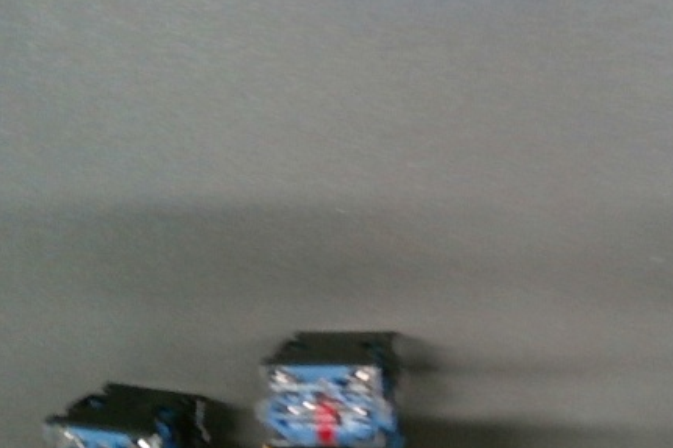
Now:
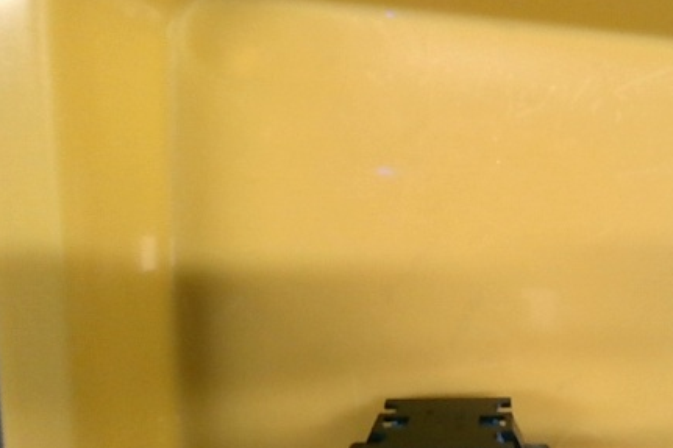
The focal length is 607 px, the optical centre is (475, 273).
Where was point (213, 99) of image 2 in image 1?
out of view
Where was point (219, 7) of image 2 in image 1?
out of view
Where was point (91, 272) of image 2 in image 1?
out of view
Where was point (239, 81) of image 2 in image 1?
out of view
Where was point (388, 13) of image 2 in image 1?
out of view
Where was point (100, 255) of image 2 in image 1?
out of view
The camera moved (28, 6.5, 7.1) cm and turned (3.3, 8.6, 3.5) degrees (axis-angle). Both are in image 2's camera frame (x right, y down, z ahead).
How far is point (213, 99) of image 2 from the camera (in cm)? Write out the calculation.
In image 1: out of view, so can't triangulate
Estimated depth: about 13.9 cm
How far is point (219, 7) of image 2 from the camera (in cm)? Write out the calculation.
In image 1: out of view, so can't triangulate
Estimated depth: about 13.3 cm
